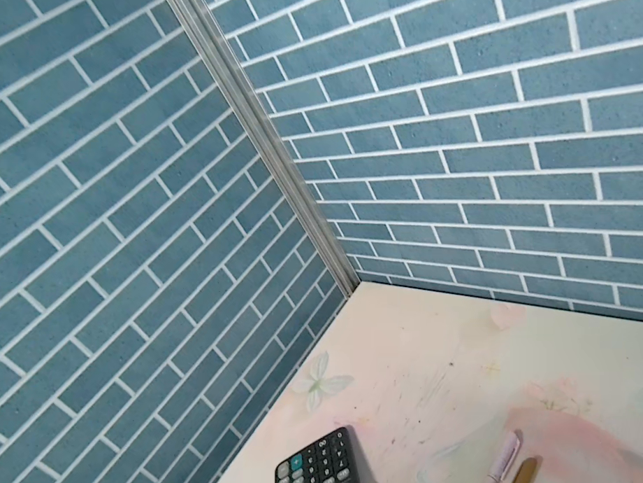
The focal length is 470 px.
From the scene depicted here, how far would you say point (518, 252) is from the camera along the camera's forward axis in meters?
0.639

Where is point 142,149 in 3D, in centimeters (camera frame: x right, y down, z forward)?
(-24.6, -11.7, 70.0)

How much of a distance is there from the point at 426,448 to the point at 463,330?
0.186 meters

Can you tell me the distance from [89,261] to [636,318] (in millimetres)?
724

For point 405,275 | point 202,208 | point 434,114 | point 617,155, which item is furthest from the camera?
point 405,275

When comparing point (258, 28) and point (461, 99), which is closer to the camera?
point (461, 99)

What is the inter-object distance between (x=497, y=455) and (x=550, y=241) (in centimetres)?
26.0

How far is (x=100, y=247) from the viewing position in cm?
66.6

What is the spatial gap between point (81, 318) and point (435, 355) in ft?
1.625

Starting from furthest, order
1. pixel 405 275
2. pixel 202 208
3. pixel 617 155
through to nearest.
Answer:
pixel 405 275
pixel 202 208
pixel 617 155

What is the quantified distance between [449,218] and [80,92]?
516 mm

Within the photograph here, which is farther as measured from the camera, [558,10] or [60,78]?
[60,78]

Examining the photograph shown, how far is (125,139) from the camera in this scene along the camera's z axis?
0.684m

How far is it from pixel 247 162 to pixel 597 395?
2.000 ft

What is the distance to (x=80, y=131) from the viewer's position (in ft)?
2.118

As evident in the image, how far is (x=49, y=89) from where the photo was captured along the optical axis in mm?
622

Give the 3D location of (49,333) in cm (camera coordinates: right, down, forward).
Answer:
(-33.9, 11.2, 62.7)

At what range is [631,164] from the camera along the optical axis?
1.523ft

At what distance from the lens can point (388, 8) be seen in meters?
0.537

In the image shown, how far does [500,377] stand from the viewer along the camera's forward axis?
0.610 meters

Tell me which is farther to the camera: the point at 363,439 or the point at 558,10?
the point at 363,439

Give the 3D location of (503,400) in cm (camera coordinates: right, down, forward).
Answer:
(23.9, 19.5, 58.3)

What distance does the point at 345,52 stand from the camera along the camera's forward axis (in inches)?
24.17
